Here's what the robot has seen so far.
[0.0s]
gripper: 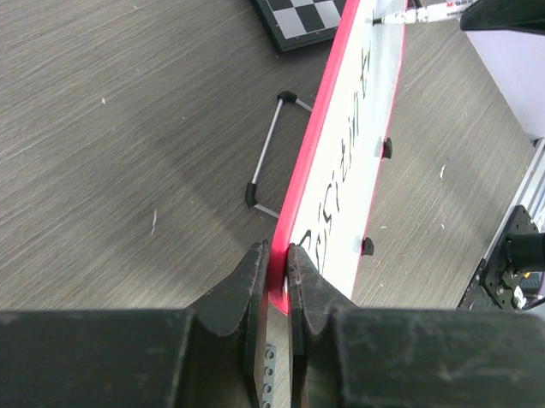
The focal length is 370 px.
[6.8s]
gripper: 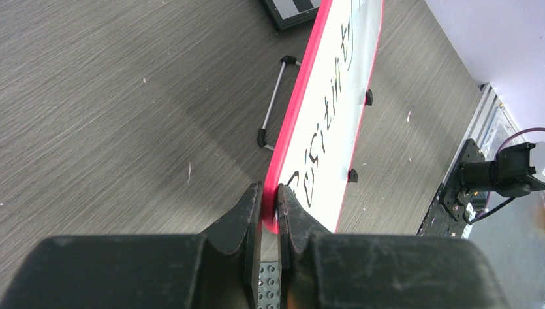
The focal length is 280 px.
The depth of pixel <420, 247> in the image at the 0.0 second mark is 52.3 cm.
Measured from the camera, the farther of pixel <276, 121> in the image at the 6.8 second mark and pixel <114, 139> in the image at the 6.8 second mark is pixel <276, 121> in the image at the 6.8 second mark.
